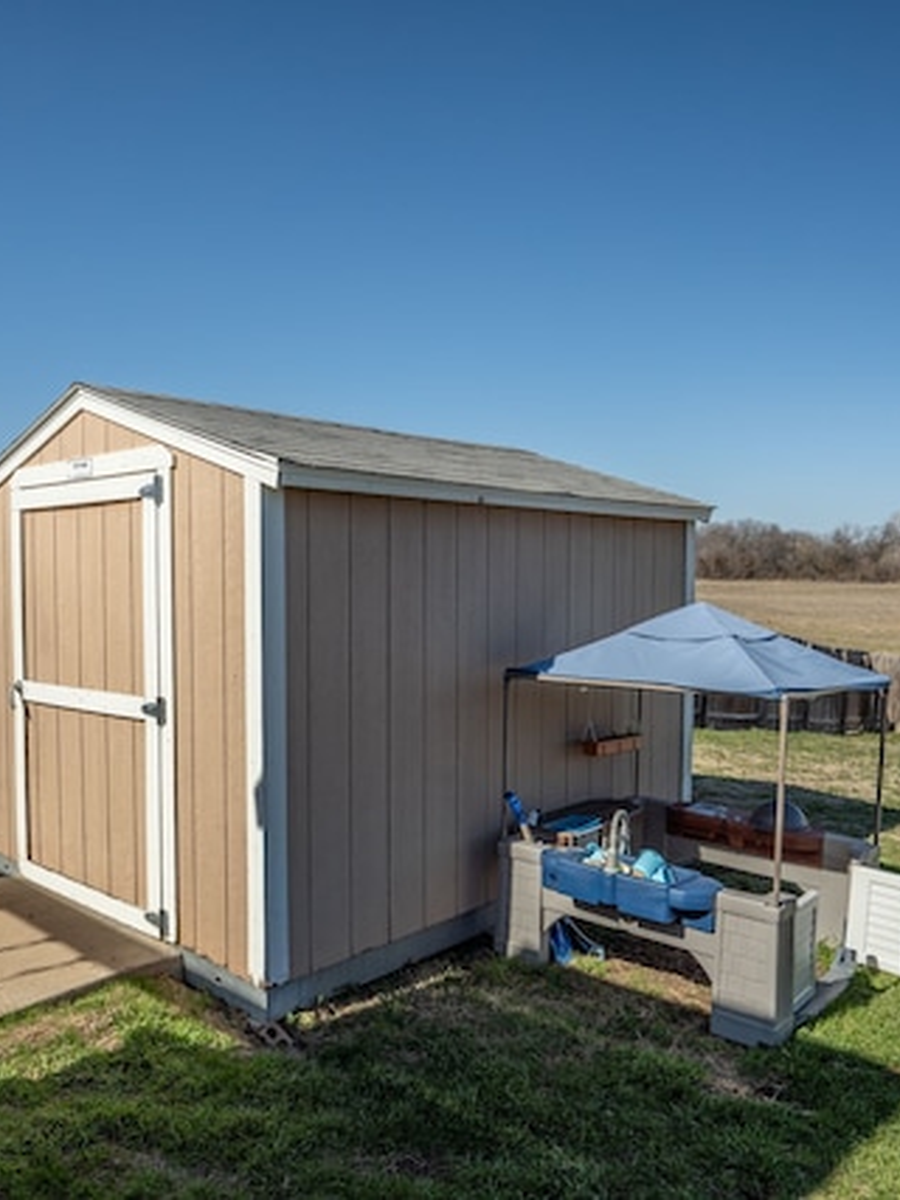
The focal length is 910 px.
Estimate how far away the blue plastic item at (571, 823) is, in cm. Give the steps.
Edges: (540, 825), (602, 822)
Physical span ≈ 36.0 cm
Apparent span = sqrt((602 - 540)^2 + (825 - 822)^2) = 62 px
Depth = focal length * physical span / apparent span = 910 * 36.0 / 62 = 528.4 cm
